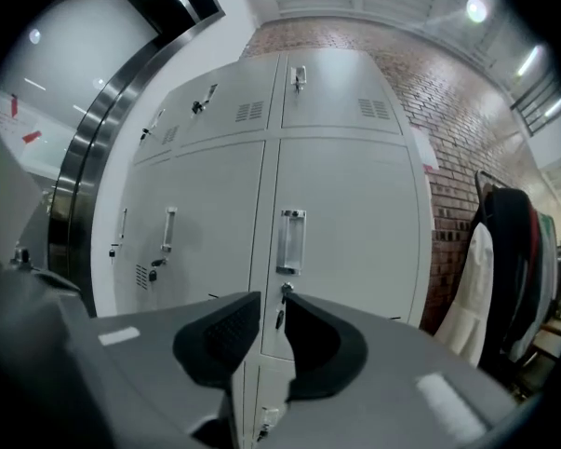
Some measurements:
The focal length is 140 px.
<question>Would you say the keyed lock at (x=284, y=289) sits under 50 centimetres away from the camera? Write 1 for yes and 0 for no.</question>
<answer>1</answer>
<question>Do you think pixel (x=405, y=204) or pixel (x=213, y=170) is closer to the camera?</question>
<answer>pixel (x=405, y=204)</answer>
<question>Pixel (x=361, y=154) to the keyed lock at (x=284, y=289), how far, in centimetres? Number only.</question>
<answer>27.5</answer>
